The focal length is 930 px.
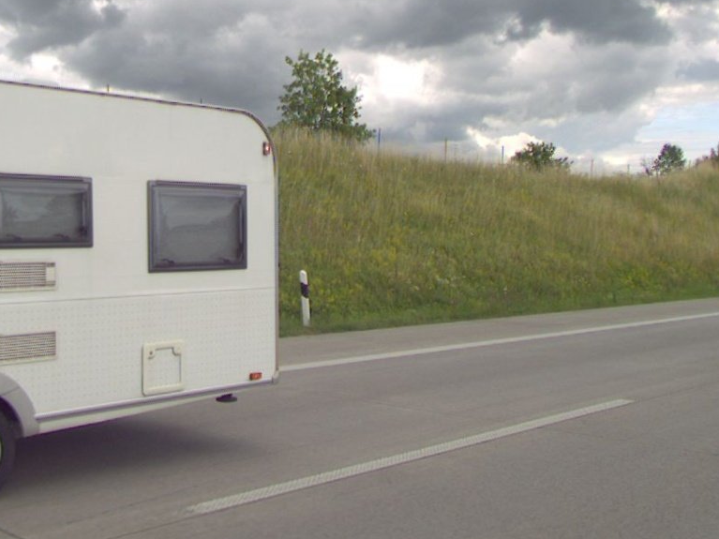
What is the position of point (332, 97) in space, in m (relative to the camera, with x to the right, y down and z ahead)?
(-1.39, -8.13, 46.34)

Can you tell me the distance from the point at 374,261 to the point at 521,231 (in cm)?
1169

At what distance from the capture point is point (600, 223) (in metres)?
43.7

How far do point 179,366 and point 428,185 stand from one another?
31253mm

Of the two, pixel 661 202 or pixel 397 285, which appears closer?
pixel 397 285

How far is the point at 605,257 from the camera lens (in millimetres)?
38024

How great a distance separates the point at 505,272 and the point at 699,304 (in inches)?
234

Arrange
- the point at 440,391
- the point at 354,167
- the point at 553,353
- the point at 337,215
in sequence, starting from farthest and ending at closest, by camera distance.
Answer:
the point at 354,167 > the point at 337,215 > the point at 553,353 > the point at 440,391

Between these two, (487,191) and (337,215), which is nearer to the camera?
(337,215)

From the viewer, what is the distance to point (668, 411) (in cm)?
920

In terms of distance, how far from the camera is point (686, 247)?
4574cm

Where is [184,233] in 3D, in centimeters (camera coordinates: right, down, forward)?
(-121, -24, 638)

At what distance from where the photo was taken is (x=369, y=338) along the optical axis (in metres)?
15.5

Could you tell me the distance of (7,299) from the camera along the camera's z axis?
5.26 meters

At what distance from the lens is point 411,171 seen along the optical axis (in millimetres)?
37318

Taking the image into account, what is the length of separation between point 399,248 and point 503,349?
47.5 ft

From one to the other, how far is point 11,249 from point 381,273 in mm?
20326

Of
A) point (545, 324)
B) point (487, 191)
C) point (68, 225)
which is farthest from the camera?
point (487, 191)

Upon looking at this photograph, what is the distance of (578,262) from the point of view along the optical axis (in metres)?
35.1

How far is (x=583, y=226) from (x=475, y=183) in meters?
4.63

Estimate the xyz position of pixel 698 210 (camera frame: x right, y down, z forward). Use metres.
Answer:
(18.62, -3.27, 57.44)

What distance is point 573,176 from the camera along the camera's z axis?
173 ft
